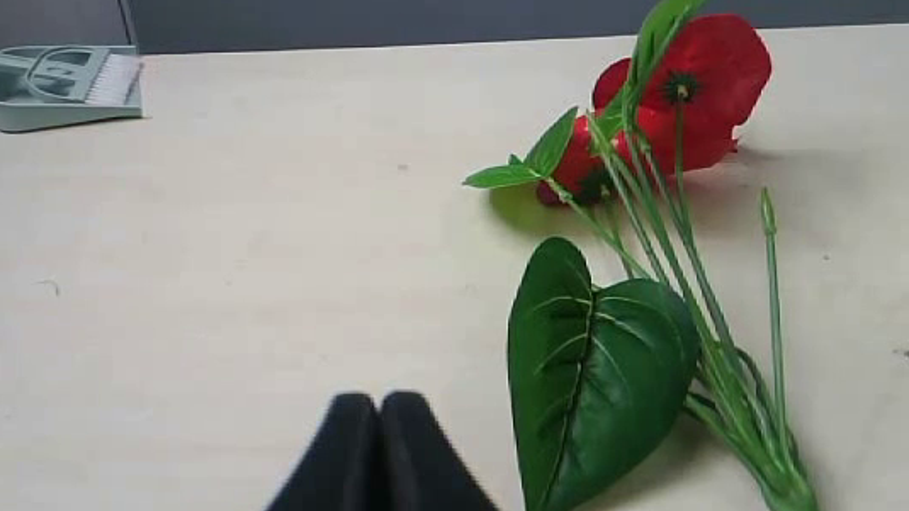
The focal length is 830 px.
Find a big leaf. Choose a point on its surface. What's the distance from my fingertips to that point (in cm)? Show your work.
Where the fingertips would meet: at (379, 456), depth: about 12.0 cm
Big leaf: at (592, 364), depth: about 31.4 cm
Forward = object depth - fingertip depth = 31.4 - 12.0 = 19.4 cm
Right of the fingertips: about 8.2 cm
Down from the fingertips: about 1.7 cm
Distance = sqrt(forward^2 + right^2 + down^2) = sqrt(19.4^2 + 8.2^2 + 1.7^2) = 21.1 cm
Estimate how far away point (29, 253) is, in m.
0.452
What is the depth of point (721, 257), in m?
0.420
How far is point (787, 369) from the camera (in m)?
0.357
